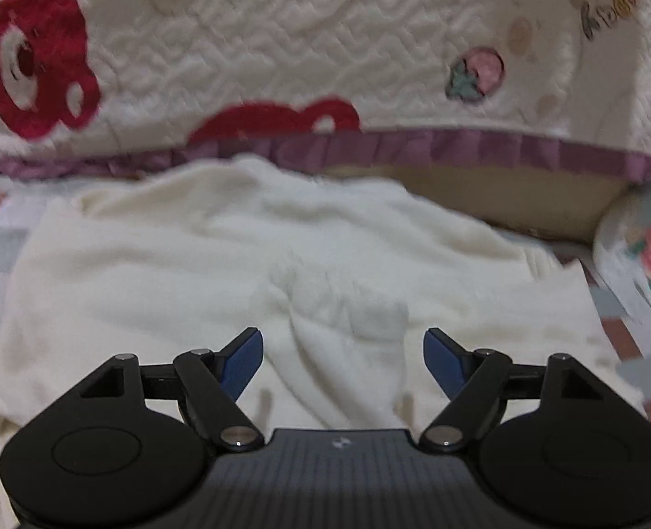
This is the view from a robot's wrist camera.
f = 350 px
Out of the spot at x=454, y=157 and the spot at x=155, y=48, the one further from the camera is the spot at x=454, y=157.
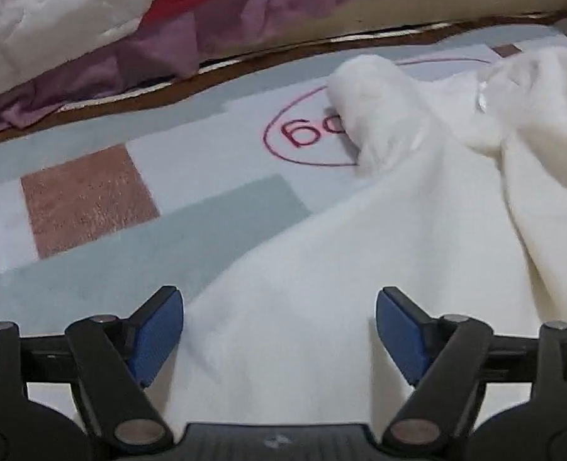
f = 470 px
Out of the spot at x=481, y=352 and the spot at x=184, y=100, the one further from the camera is the spot at x=184, y=100.
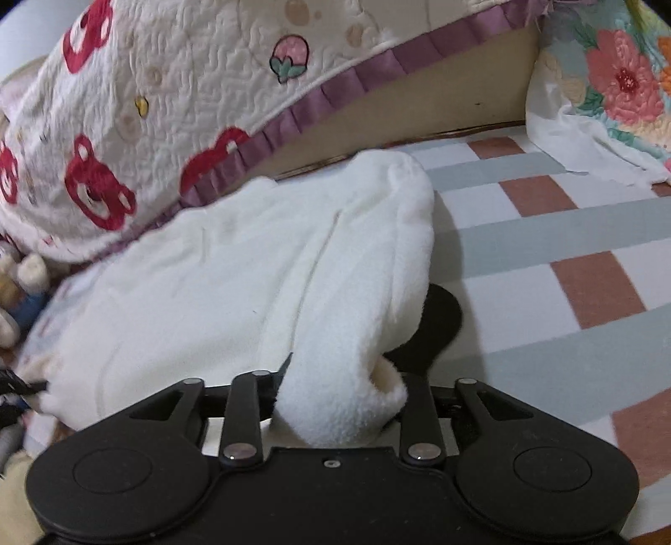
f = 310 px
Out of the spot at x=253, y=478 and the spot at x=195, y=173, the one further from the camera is the spot at x=195, y=173.
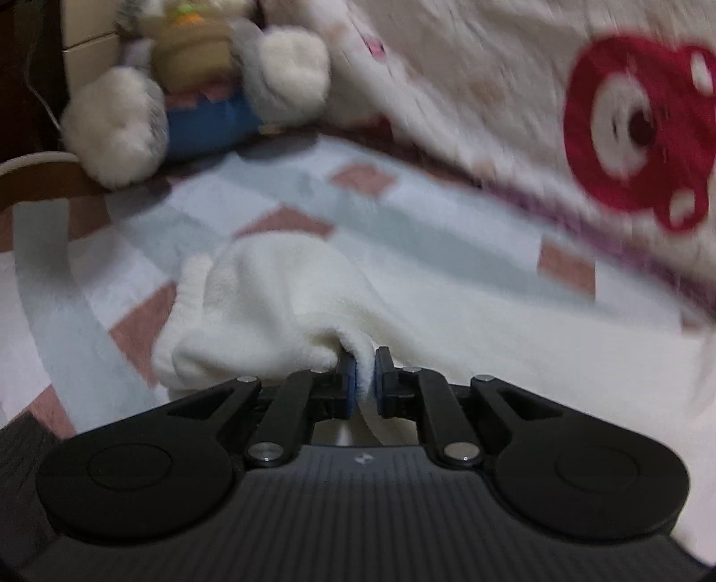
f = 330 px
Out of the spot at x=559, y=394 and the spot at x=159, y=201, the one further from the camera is the spot at x=159, y=201.
